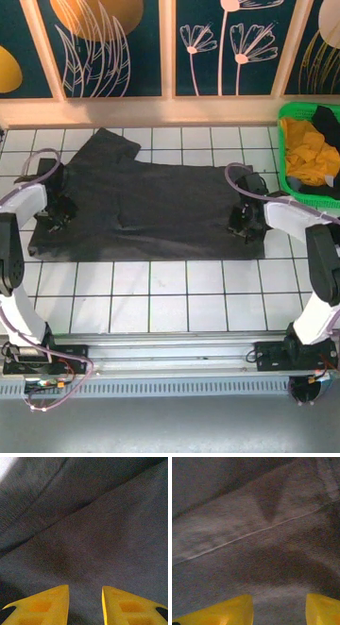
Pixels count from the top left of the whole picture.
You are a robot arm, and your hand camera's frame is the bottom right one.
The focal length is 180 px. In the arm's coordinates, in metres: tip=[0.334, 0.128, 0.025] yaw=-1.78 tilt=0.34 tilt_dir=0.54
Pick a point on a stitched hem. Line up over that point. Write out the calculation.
Stitched hem: pixel (266, 522)
Going straight down, the gripper lands at: (285, 589)
Offset right in the picture ≈ -0.010 m
Offset up in the picture ≈ 0.040 m
Picture right, in the arm's axes = (cos(yaw), sin(yaw)) = (cos(-1.78), sin(-1.78)) = (-0.208, -0.978)
Picture up, in the arm's axes = (-sin(yaw), cos(yaw)) = (0.978, -0.208)
Move = offset right × picture right + offset up × picture up = -0.010 × (-0.208, -0.978) + 0.040 × (0.978, -0.208) = (0.041, 0.001) m
New position = tip + move = (0.334, 0.128) + (0.041, 0.001) = (0.375, 0.129) m
Distance to move = √(0.041² + 0.001²) = 0.041 m
Lined up before moving (within 0.02 m)? 0.041 ≥ 0.02, so no
